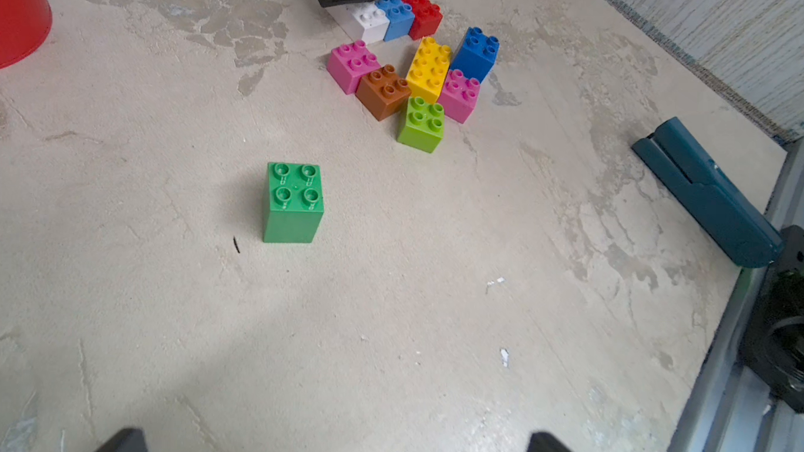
**how long is the green square plastic brick at 294,199
Use centimetres. Use a full sentence.**
Based on the photo, the length of the green square plastic brick at 294,199 is estimated at 4.6 centimeters.

**Is the green square plastic brick at 294,199's width under 1.4 centimeters? Reply YES or NO.**
NO

**Please identify which of the green square plastic brick at 294,199 and the blue brick at 478,50 is nearest the camera. Use a full sentence.**
For the green square plastic brick at 294,199 versus the blue brick at 478,50, closer to the camera is the green square plastic brick.

**Tell me the distance from the viewpoint to the pink brick at 353,63. Use centimetres. Use a full sentence.**
Along the camera's viewing axis, the pink brick at 353,63 is 31.7 centimeters out.

**Give the 3D distance separating the green square plastic brick at 294,199 and the blue brick at 478,50. Use centimetres. Use a full sentence.**
The straight-line distance between the green square plastic brick at 294,199 and the blue brick at 478,50 is 22.6 centimeters.

